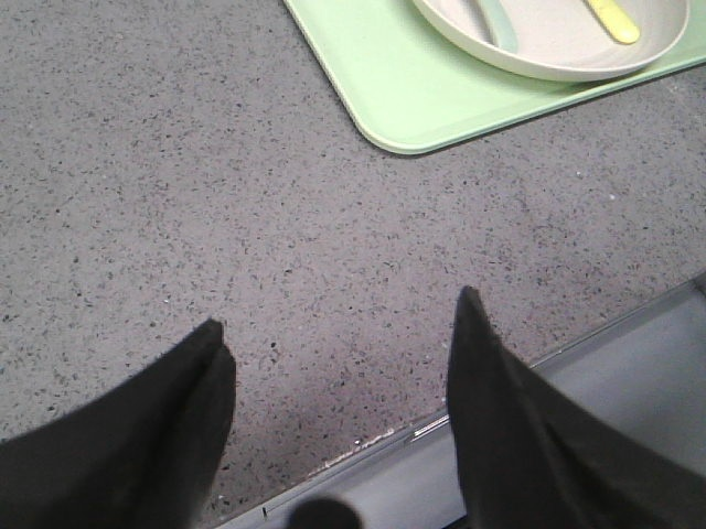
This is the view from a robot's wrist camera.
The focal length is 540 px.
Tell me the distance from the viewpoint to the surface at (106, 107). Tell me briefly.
That's 13.1 inches.

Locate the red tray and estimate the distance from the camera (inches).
The camera can't see the red tray from here.

